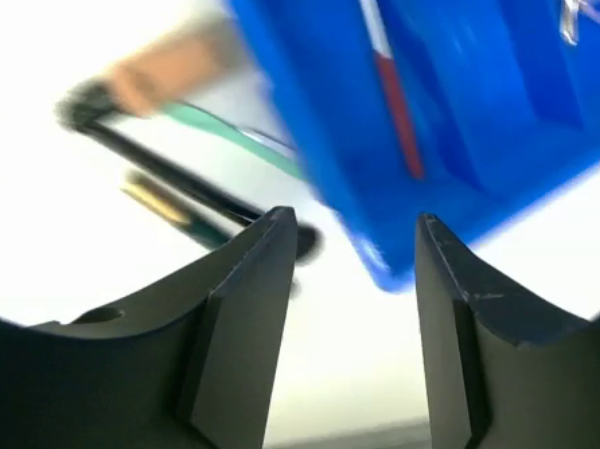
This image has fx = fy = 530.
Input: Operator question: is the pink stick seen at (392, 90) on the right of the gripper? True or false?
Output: True.
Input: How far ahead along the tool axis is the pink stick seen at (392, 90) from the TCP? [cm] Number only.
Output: 17.7
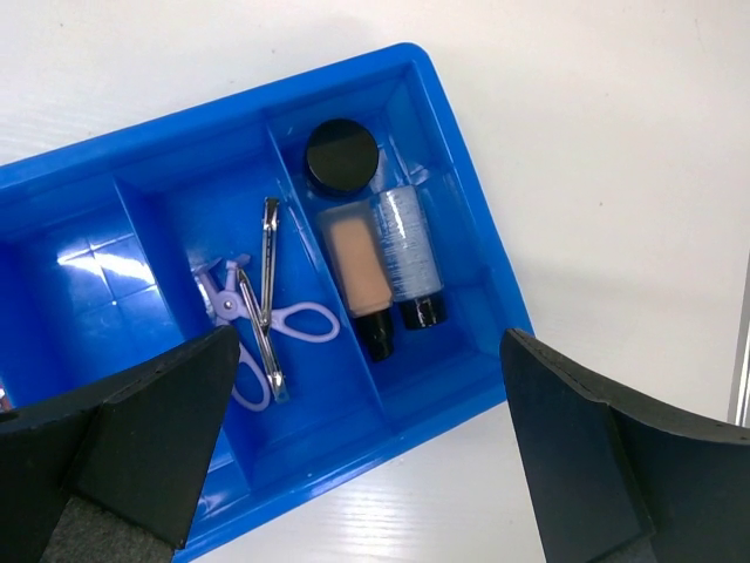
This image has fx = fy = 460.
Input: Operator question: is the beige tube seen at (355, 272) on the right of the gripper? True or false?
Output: False.
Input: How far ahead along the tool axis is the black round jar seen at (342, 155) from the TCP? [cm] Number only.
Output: 15.6
